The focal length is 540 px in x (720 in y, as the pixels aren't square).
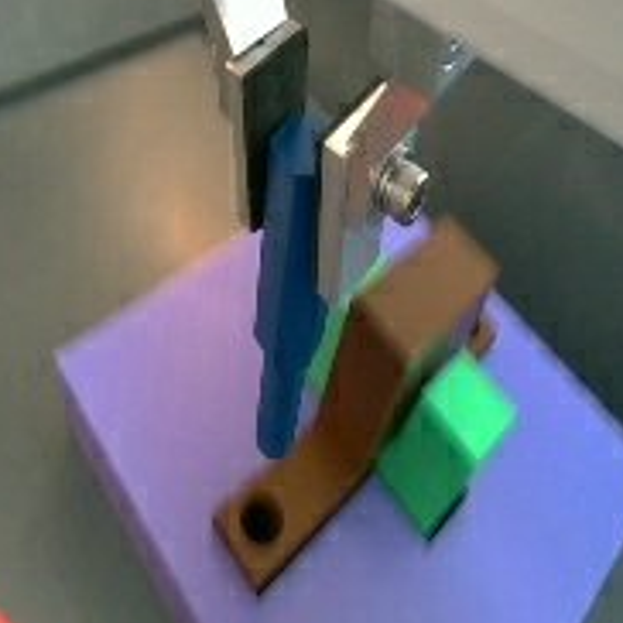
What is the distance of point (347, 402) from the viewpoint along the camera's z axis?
23.2 centimetres

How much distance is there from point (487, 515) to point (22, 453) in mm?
247

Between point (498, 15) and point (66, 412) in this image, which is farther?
point (66, 412)

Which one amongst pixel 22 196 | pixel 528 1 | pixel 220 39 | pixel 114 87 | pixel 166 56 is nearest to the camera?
pixel 528 1

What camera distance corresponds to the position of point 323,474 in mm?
243

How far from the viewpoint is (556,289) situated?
1.272ft

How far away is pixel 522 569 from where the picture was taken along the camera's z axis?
25.2 centimetres

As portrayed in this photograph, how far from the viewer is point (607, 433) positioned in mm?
304

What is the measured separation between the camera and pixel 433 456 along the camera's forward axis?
0.226 metres

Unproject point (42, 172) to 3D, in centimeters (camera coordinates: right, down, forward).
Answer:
(-19.9, -7.7, 38.5)

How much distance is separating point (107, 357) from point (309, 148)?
16.5cm

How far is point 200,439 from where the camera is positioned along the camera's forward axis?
0.816ft

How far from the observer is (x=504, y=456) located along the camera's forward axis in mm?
282

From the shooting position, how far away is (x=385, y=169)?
118 mm

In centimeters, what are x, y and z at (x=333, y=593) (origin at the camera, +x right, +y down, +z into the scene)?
(1.0, 9.2, 22.7)

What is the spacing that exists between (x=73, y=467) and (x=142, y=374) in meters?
0.067

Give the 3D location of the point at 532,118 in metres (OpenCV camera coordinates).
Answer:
(0.151, -0.099, 0.381)

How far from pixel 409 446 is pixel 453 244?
0.222 ft

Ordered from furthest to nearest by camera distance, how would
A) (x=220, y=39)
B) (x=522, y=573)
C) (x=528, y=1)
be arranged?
(x=522, y=573), (x=220, y=39), (x=528, y=1)

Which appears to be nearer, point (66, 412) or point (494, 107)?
point (66, 412)

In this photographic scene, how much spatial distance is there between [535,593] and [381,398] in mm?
110

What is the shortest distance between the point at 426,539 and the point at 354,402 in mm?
65

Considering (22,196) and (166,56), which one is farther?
(166,56)
